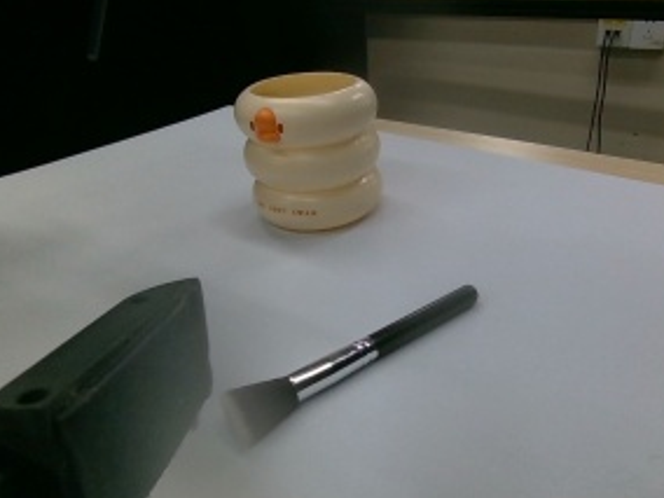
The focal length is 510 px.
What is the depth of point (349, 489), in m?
0.20
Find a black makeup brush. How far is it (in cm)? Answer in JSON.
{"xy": [258, 405], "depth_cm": 22.6}
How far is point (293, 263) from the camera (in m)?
0.35
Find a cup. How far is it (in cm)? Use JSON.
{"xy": [305, 113], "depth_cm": 33.1}
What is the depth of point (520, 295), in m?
0.30
